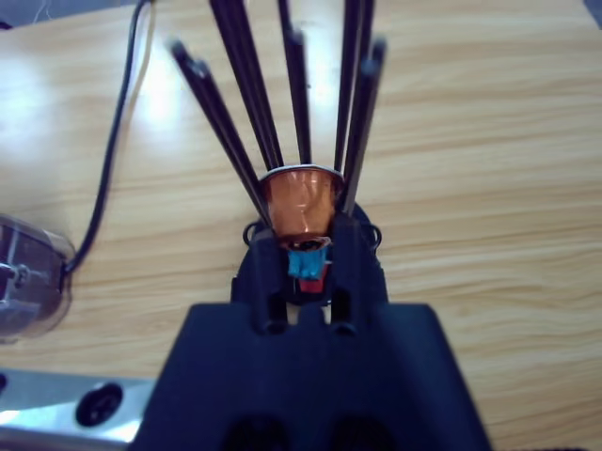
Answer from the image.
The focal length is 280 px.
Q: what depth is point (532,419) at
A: Roughly 21.1 cm from the viewpoint.
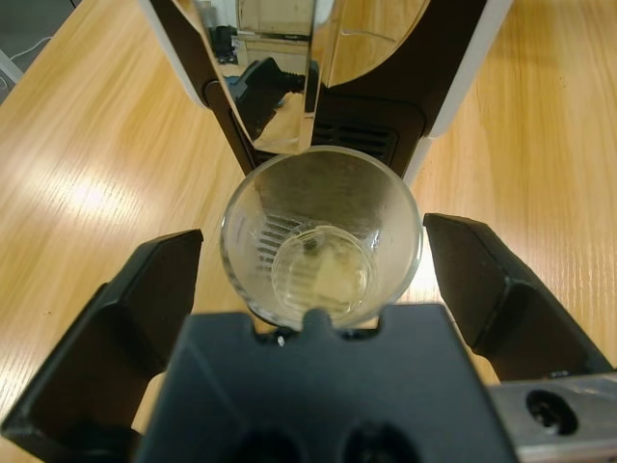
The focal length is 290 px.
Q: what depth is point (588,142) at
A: Roughly 23.4 cm from the viewpoint.
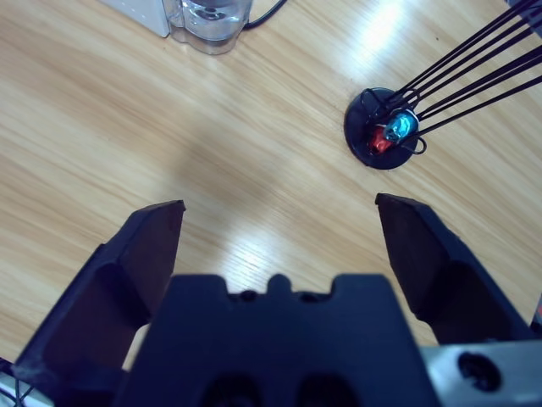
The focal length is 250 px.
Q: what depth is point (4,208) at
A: Roughly 24.5 cm from the viewpoint.
